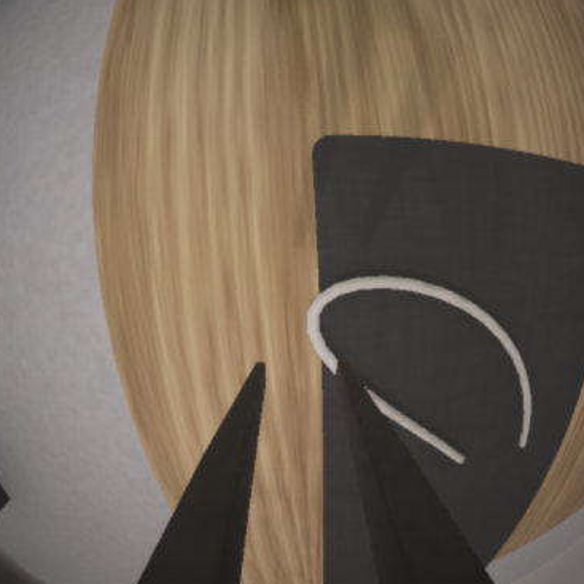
gap fingertips the point at [298, 422]: 0.08 m.
Image vertical correction to aim the fingers at the point at [299, 179]: Up.
lateral correction for the point at [392, 207]: Right.
